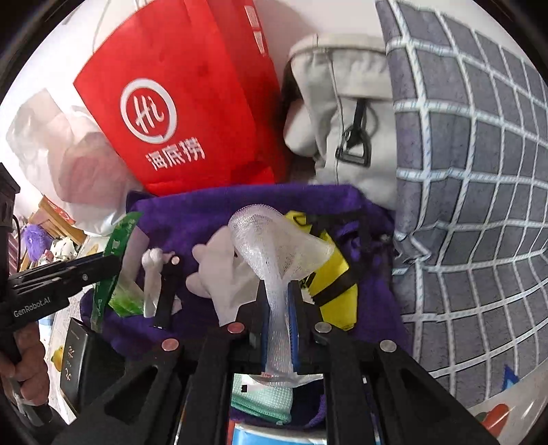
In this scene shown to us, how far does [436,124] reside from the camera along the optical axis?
0.083m

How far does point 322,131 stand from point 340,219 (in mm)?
92

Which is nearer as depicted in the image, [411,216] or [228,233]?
[411,216]

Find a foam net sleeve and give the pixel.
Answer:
(277, 250)

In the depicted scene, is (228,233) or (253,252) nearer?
(253,252)

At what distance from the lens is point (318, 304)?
13.9 centimetres

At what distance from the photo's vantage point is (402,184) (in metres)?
0.116

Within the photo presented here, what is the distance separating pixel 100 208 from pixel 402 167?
0.406 meters

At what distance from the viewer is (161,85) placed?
0.473ft

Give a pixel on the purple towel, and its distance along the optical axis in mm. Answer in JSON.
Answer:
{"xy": [206, 212], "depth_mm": 257}

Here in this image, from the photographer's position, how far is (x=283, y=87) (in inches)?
8.10

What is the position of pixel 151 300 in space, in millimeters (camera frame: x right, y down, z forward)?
(-143, 76, 199)

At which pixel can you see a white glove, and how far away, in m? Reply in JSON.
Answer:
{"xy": [223, 274], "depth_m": 0.154}

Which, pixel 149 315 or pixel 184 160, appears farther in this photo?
pixel 184 160

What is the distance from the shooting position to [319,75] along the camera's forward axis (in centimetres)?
14.0

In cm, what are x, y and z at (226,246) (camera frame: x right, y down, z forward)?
(-4.2, 1.1, 16.7)

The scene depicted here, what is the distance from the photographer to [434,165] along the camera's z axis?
0.317 feet

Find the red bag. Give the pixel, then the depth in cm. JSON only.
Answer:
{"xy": [185, 113], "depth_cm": 17.1}

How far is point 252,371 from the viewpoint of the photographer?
0.061m

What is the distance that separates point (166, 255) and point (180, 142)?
138mm

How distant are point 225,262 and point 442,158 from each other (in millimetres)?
169
